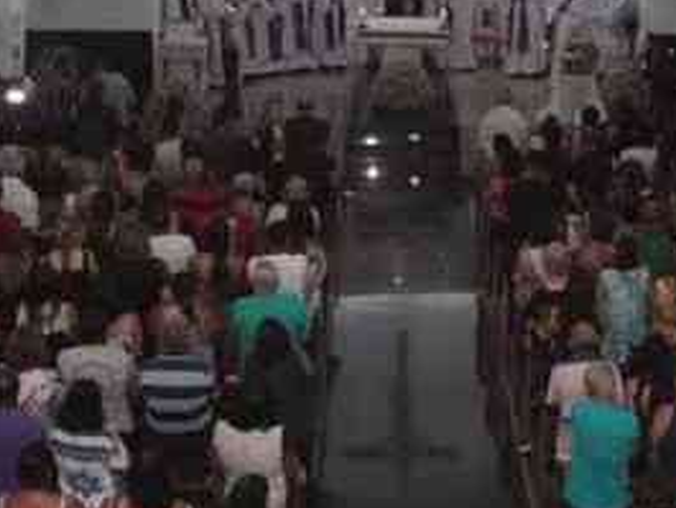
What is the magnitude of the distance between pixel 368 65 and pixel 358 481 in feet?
38.0

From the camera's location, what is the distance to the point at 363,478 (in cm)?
1017

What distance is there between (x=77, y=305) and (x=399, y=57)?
12.2 meters

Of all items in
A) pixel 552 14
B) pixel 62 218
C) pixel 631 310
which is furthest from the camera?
pixel 552 14

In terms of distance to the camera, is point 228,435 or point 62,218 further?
point 62,218

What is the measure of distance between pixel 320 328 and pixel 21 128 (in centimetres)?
617

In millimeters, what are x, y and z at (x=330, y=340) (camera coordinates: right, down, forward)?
(-51, 623, 12443)

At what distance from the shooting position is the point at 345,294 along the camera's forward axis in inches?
549

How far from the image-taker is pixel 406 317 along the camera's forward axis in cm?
1330

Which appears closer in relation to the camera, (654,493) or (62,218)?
(654,493)

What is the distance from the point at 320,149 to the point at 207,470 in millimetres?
7272

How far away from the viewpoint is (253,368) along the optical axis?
8.18 meters

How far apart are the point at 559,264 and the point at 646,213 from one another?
80 cm

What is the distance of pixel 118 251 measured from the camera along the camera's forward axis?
9704 mm

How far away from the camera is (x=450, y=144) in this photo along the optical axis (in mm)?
18418

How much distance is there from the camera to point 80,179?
12595 millimetres

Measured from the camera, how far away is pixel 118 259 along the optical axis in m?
9.53

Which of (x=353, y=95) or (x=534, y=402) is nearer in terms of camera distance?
(x=534, y=402)

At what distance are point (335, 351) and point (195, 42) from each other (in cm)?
836

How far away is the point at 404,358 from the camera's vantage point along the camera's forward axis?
1235cm

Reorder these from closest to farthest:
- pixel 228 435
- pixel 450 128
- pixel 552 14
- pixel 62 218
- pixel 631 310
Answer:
pixel 228 435 → pixel 631 310 → pixel 62 218 → pixel 450 128 → pixel 552 14

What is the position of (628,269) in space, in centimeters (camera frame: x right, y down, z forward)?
(155, 8, 915)

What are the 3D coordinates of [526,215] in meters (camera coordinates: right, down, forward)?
(1.30, -0.26, 11.90)
